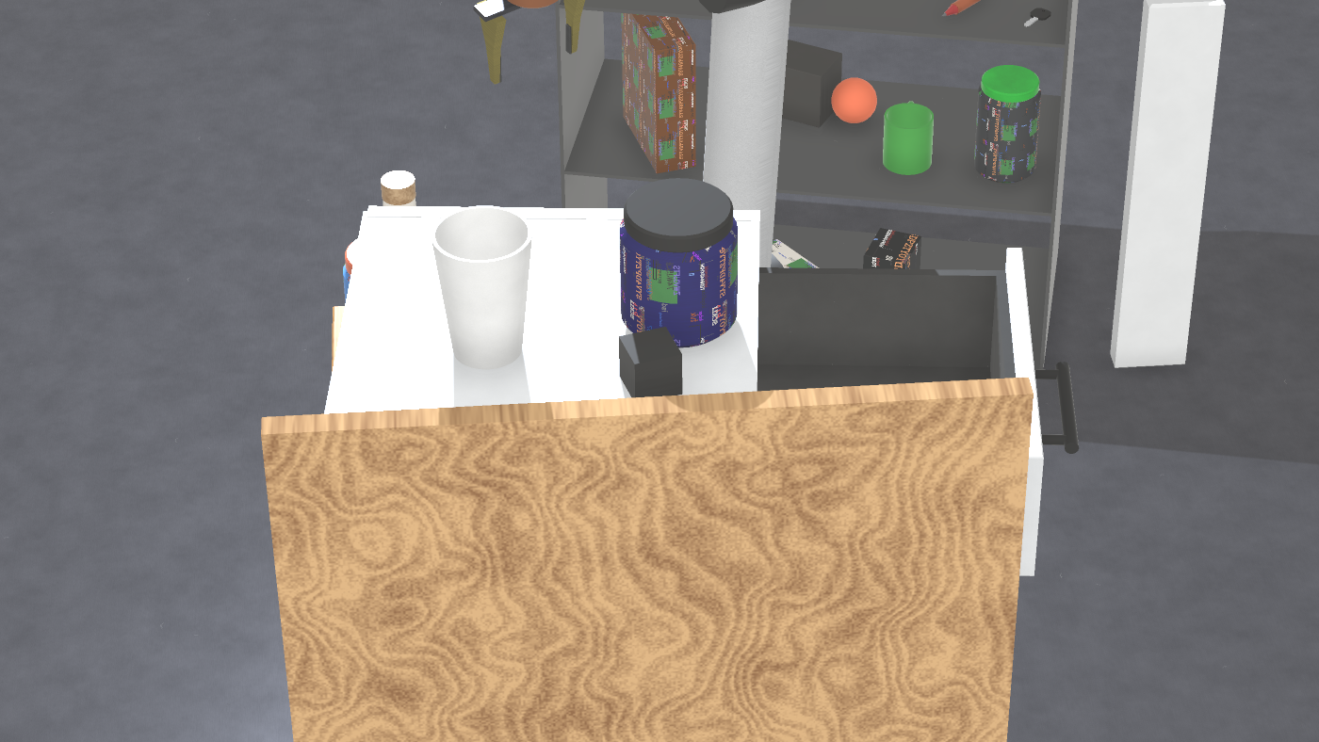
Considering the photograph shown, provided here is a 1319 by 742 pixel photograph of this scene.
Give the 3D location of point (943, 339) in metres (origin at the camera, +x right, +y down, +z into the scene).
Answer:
(0.230, -0.026, 2.566)

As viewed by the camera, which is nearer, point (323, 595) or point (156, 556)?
point (323, 595)

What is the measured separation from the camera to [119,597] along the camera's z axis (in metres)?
4.234

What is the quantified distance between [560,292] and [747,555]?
11.05 inches

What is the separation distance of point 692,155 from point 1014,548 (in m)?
2.276

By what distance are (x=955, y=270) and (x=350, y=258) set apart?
2.301 feet

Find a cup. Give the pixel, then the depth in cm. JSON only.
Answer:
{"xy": [483, 282], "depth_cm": 231.0}

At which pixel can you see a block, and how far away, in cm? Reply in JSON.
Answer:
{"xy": [650, 363], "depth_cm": 231.5}

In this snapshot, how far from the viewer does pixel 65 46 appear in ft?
17.661

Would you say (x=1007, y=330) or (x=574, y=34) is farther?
(x=574, y=34)

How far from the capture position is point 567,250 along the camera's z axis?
2.494 meters

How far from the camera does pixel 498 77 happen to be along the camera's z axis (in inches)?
128.78

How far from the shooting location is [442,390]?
7.704 feet

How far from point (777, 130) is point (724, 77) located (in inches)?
3.25

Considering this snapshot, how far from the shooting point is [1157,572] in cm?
425.7

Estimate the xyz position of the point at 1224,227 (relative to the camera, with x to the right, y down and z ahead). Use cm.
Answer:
(87.5, -22.3, 491.5)

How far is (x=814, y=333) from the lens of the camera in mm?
2567

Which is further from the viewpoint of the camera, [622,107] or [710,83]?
[622,107]

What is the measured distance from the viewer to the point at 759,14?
2.708 metres
